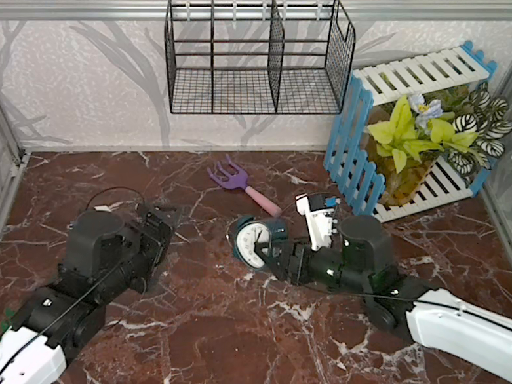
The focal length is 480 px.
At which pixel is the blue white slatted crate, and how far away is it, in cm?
(351, 156), 103.8 cm
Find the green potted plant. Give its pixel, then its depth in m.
(461, 129), 0.899 m
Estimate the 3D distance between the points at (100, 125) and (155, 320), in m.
0.533
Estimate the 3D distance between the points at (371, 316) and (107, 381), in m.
0.492
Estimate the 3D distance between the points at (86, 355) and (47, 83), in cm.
61.5
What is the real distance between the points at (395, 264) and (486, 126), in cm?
38.5
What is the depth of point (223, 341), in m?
0.915
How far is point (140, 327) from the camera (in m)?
0.931
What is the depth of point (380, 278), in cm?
66.4
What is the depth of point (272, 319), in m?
0.942
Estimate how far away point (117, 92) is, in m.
1.140
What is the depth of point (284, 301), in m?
0.970
